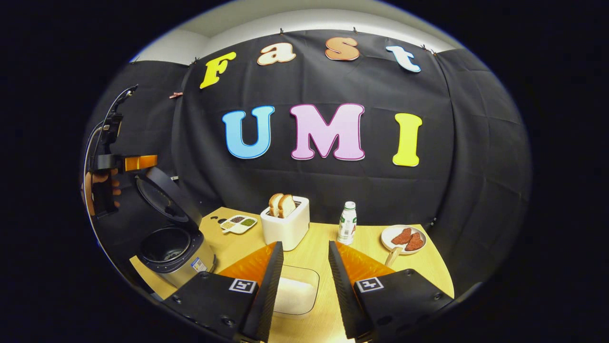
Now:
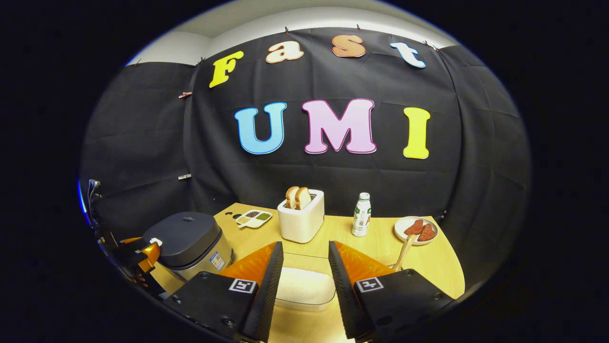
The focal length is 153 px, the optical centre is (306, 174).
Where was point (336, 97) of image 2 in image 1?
[325, 101]
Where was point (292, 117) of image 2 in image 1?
[280, 121]
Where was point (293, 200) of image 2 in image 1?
[276, 208]
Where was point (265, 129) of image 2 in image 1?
[252, 133]
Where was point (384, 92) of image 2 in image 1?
[375, 97]
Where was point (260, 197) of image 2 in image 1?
[246, 202]
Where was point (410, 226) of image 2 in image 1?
[397, 235]
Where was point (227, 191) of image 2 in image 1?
[213, 195]
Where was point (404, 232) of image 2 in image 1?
[391, 241]
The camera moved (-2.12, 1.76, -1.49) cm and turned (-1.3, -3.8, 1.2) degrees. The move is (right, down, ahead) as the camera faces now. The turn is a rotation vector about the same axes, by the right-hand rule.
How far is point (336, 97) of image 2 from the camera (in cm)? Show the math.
Same point in image 1: (325, 101)
Lens distortion: too large to triangulate
Estimated depth ≈ 69.4 cm
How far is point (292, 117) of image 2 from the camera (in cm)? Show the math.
Same point in image 1: (280, 121)
Lens distortion: too large to triangulate
Estimated depth ≈ 76.9 cm
